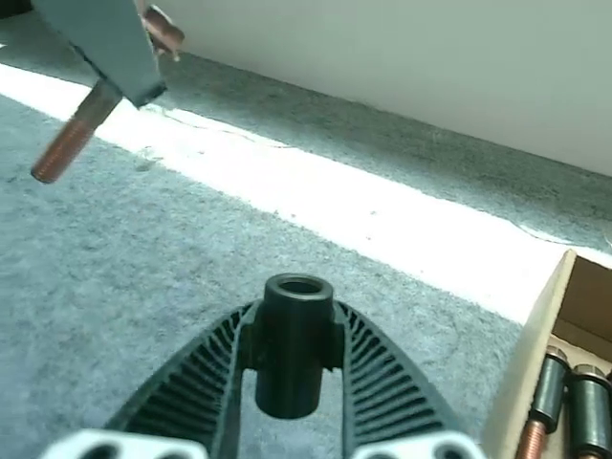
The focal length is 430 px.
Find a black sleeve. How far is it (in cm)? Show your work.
Pixel: (295, 355)
Opposite edges: (294, 273), (294, 419)
Apparent size = 419 - 273 = 146 px
Physical size: about 4.1 cm
Distance = focal length * physical size / apparent size = 430 * 4.1 / 146 = 12.1 cm
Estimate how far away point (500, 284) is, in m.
0.291
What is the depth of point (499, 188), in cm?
38.0
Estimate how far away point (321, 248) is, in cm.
30.2
